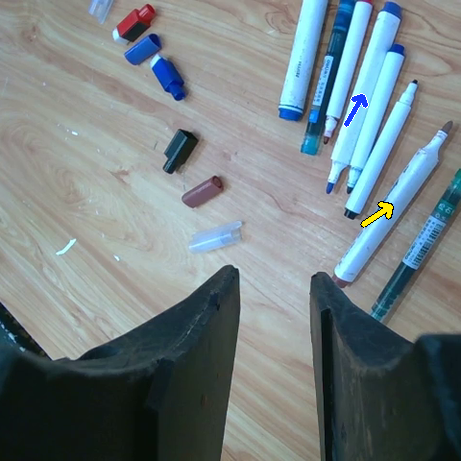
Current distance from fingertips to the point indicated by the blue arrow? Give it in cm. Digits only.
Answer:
13.6
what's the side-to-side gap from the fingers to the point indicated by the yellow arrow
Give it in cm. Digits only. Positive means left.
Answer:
-6.2
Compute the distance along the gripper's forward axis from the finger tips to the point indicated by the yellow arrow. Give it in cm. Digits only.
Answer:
7.4
